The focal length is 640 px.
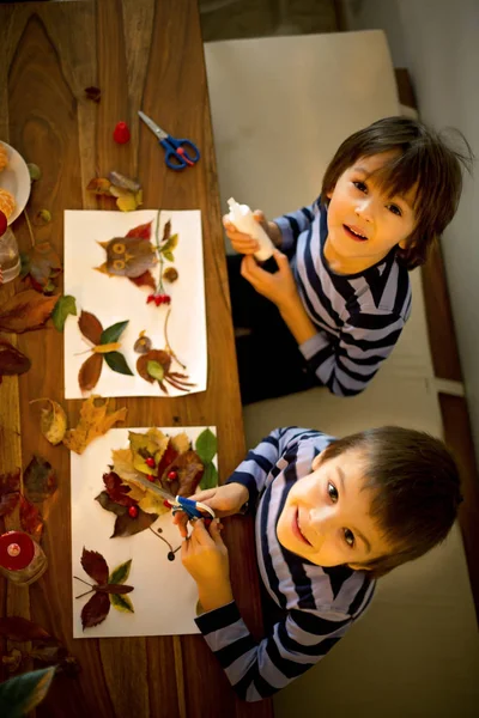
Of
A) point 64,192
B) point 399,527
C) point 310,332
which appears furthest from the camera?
point 310,332

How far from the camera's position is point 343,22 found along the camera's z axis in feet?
6.73

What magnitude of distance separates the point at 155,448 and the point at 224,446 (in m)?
0.11

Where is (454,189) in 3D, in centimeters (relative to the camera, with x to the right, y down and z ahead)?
(34, -27, 101)

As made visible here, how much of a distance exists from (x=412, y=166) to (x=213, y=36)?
131 centimetres

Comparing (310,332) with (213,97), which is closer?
(310,332)

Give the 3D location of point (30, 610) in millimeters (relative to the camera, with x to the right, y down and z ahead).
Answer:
(-288, 347, 877)

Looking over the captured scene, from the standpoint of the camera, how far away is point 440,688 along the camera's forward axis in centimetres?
121

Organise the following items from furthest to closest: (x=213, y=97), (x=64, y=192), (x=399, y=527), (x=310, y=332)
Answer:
1. (x=213, y=97)
2. (x=310, y=332)
3. (x=64, y=192)
4. (x=399, y=527)

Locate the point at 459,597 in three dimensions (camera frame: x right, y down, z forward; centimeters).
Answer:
(44, 48, 127)

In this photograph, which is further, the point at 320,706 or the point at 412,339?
the point at 412,339

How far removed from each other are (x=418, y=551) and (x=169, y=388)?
1.43ft

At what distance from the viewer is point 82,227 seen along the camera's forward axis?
3.46 ft

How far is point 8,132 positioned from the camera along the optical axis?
42.4 inches

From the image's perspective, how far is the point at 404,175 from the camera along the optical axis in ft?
3.16

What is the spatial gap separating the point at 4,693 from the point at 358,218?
2.63 feet

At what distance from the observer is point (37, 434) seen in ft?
3.09

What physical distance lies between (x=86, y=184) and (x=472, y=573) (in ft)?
3.90

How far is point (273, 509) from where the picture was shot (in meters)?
1.01

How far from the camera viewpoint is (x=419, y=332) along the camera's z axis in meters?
1.45

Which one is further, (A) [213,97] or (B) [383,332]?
(A) [213,97]

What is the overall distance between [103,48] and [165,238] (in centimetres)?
38

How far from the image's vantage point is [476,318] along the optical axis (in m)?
1.51
